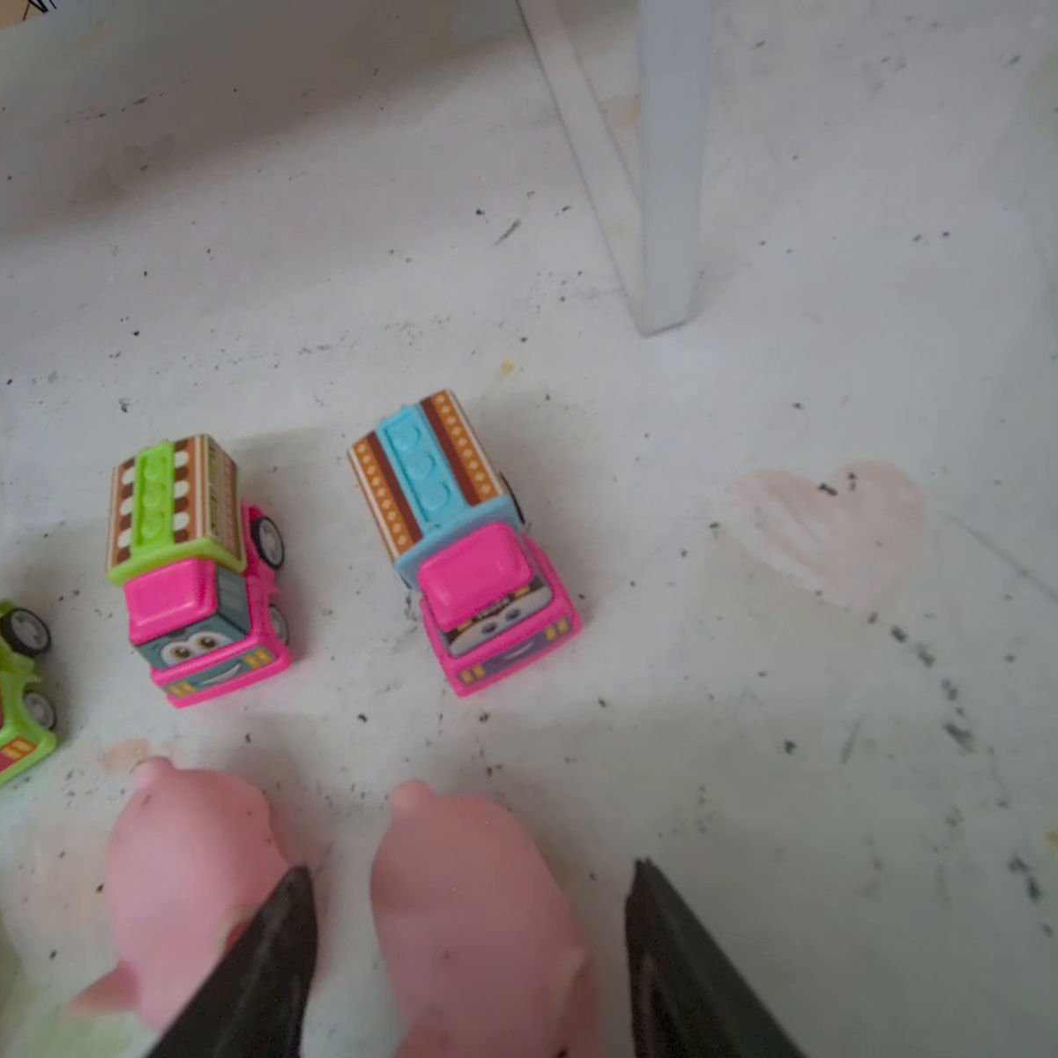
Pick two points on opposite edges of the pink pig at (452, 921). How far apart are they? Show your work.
Physical size ≈ 3.1 cm
Opposite edges: (376, 925), (573, 917)
Apparent size = √((573 - 376)² + (925 - 917)²) = 197 px
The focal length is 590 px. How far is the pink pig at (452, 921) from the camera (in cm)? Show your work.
Distance = focal length × physical size / apparent size = 590 × 3.1 / 197 = 9.3 cm
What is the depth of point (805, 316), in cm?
14.6
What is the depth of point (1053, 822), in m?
0.098
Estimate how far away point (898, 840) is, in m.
0.102
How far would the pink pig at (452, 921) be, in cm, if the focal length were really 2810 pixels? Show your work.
Distance = focal length × physical size / apparent size = 2810 × 3.1 / 197 = 44.2 cm
